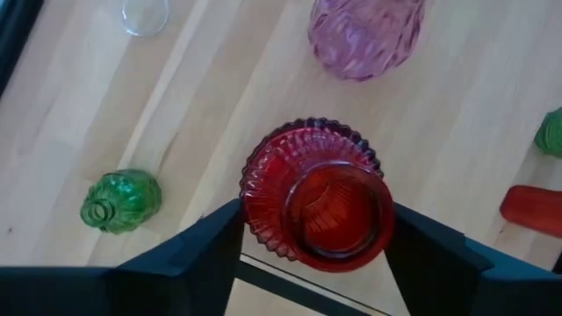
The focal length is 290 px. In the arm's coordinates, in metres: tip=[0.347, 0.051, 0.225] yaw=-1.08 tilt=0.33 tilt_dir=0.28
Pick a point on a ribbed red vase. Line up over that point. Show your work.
Ribbed red vase: pixel (314, 194)
Where the gripper would land: (309, 210)
Error right in the picture: about -0.002 m
Error up in the picture: about 0.009 m
Picture right, in the arm's axes = (cos(yaw), sin(yaw)) = (cos(-1.08), sin(-1.08)) = (0.471, -0.882)
Picture up, in the arm's axes = (-sin(yaw), cos(yaw)) = (0.882, 0.471)
Move = error right * picture right + error up * picture up = -0.002 * (0.471, -0.882) + 0.009 * (0.882, 0.471) = (0.007, 0.006) m
New position = tip + move = (0.347, 0.051) + (0.007, 0.006) = (0.354, 0.057) m
Distance to move = sqrt(0.007^2 + 0.006^2) = 0.009 m
Lined up before moving (within 0.02 m)? 0.009 < 0.02, so yes
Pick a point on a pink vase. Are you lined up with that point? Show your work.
Pink vase: pixel (363, 31)
Where the gripper would land: (309, 210)
Error right in the picture: about 0.033 m
Error up in the picture: about 0.085 m
Picture right, in the arm's axes = (cos(yaw), sin(yaw)) = (cos(-1.08), sin(-1.08)) = (0.471, -0.882)
Picture up, in the arm's axes = (-sin(yaw), cos(yaw)) = (0.882, 0.471)
Move = error right * picture right + error up * picture up = 0.033 * (0.471, -0.882) + 0.085 * (0.882, 0.471) = (0.091, 0.011) m
New position = tip + move = (0.347, 0.051) + (0.091, 0.011) = (0.438, 0.062) m
Distance to move = sqrt(0.091^2 + 0.011^2) = 0.092 m
Lined up (within 0.02 m)? 0.092 >= 0.02, so no
